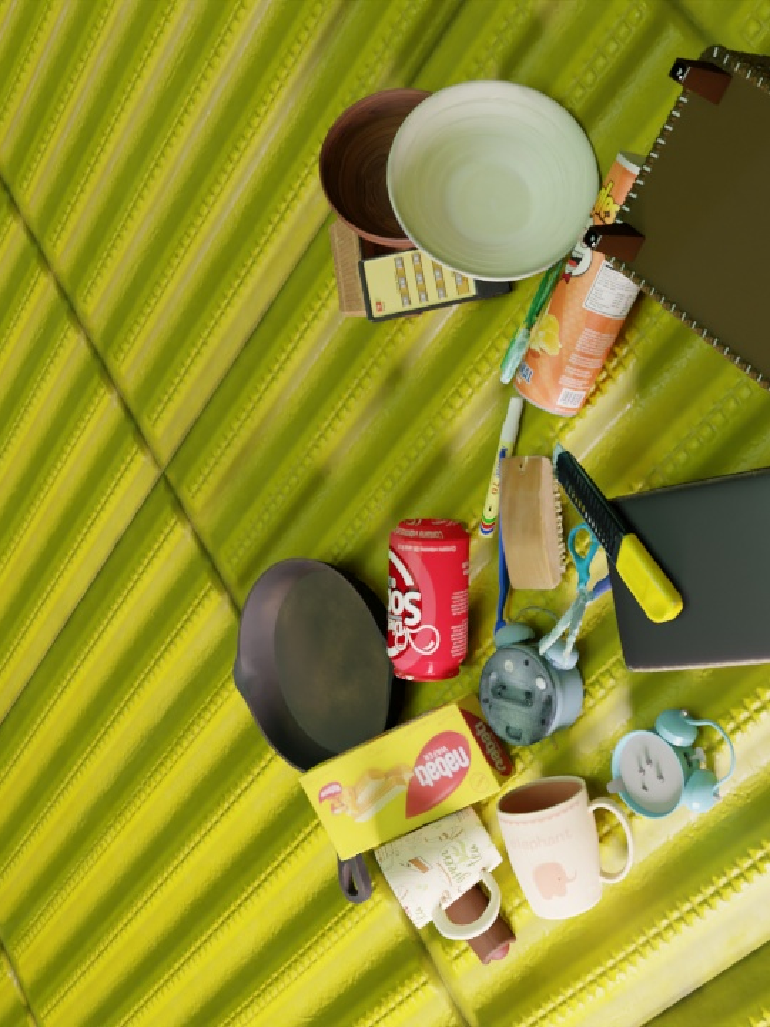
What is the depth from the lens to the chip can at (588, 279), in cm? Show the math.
Edges: (641, 157), (525, 399)
Actual size across the line of sight ≈ 21.9 cm
Size in the image = √((641 − 525)² + (399 − 157)²) = 268 px
Focal length ≈ 1310 px
Depth = focal length × actual size / size in the image = 1310 × 21.9 / 268 = 107.0 cm
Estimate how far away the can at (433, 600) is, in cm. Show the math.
Edges: (429, 518), (426, 682)
Actual size across the line of sight ≈ 15.2 cm
Size in the image = √((429 − 426)² + (682 − 518)²) = 164 px
Depth = focal length × actual size / size in the image = 1310 × 15.2 / 164 = 121.4 cm
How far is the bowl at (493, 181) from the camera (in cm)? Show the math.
Edges: (386, 181), (599, 181)
Actual size across the line of sight ≈ 18.1 cm
Size in the image = 599 − 386 = 213 px
Depth = focal length × actual size / size in the image = 1310 × 18.1 / 213 = 111.3 cm
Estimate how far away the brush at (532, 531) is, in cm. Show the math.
Edges: (526, 455), (537, 590)
Actual size across the line of sight ≈ 11.9 cm
Size in the image = √((537 − 526)² + (590 − 455)²) = 135 px
Depth = focal length × actual size / size in the image = 1310 × 11.9 / 135 = 115.5 cm
